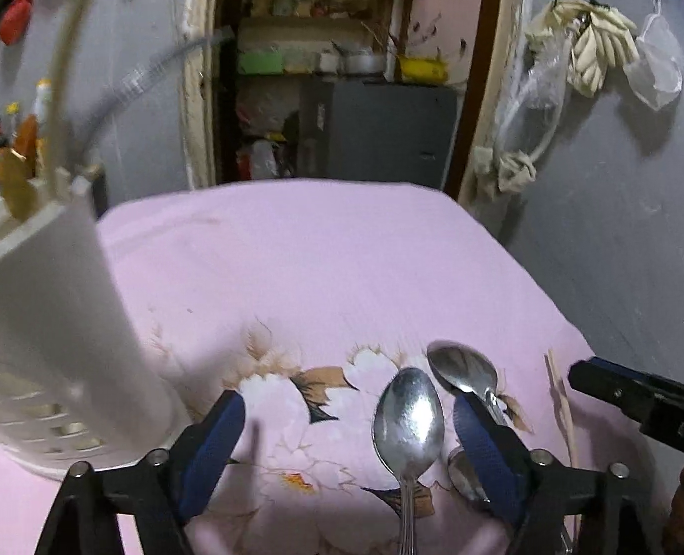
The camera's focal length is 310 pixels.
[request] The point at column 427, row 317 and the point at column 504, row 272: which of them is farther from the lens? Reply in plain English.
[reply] Of the two, the point at column 427, row 317 and the point at column 504, row 272, the farther is the point at column 504, row 272.
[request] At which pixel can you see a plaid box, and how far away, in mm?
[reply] I can't spot any plaid box.
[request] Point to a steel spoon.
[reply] column 407, row 426
